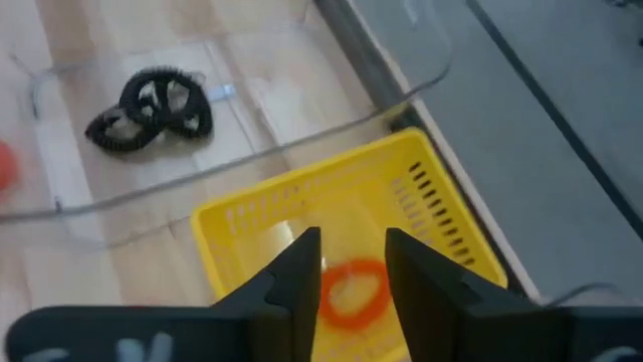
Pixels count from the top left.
The camera sees the red-orange spring keychain at <351, 288> at a depth of 8.8 inches.
Between pixel <537, 261> and the yellow tray at <441, 231>, the one closer to the camera is the yellow tray at <441, 231>.
Along the camera's viewing axis, pixel <125, 100> is 8.5 inches out.
Looking through the camera, pixel <288, 85> is about 10.9 inches away.
Looking at pixel <89, 284> and pixel <483, 19>, what sits nearer the lens is pixel <89, 284>.
The vector from the yellow tray at <441, 231> to the red-orange spring keychain at <351, 288> has a length of 2.8 inches.
From the lens, pixel <576, 62> is about 57.2 inches away.
Pixel <21, 188> is at a depth of 8.3 inches.
